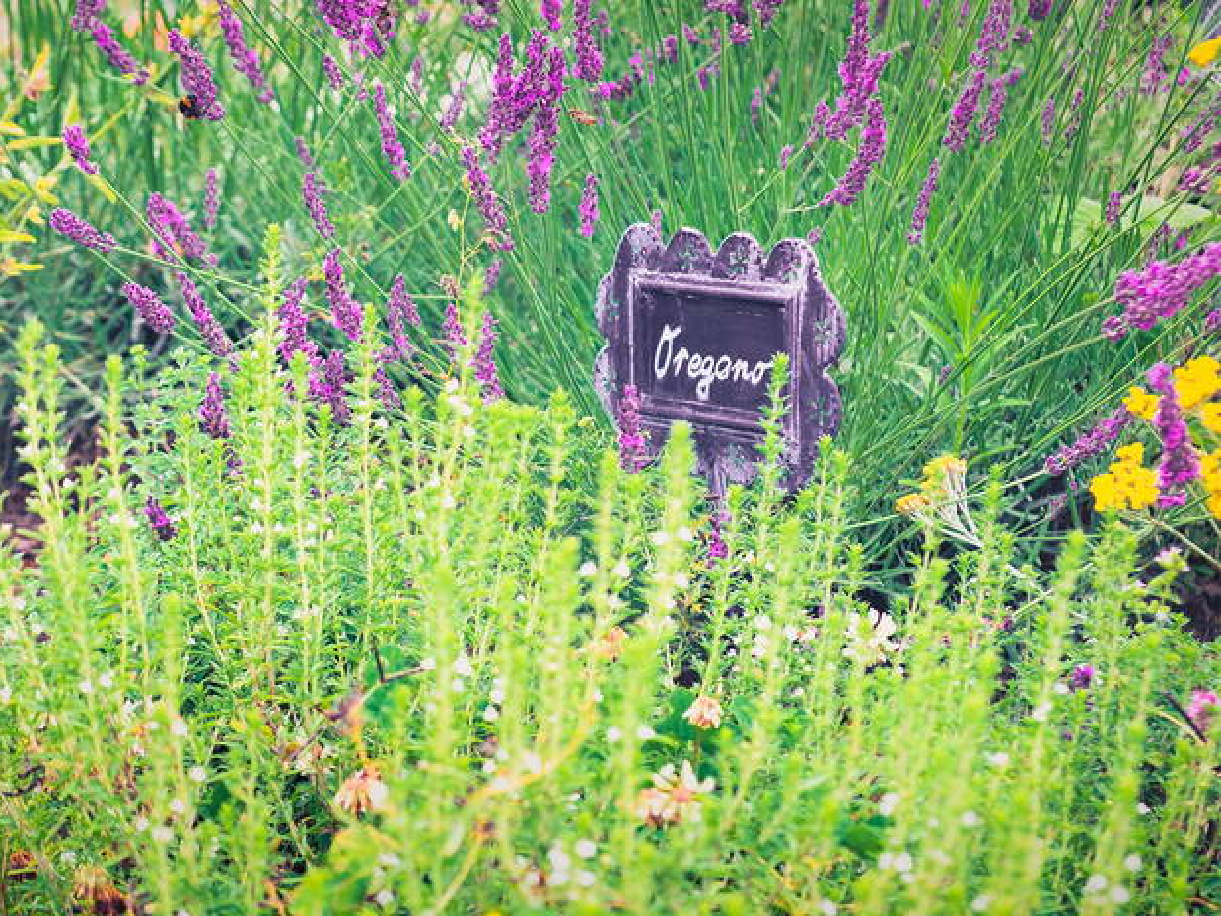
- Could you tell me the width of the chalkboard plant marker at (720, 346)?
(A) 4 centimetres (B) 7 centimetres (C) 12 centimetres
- C
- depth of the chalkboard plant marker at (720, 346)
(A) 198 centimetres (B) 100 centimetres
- B
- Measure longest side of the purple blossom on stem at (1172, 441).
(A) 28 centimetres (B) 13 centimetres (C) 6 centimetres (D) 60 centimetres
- C
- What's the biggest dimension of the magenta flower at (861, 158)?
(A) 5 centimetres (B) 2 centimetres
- A
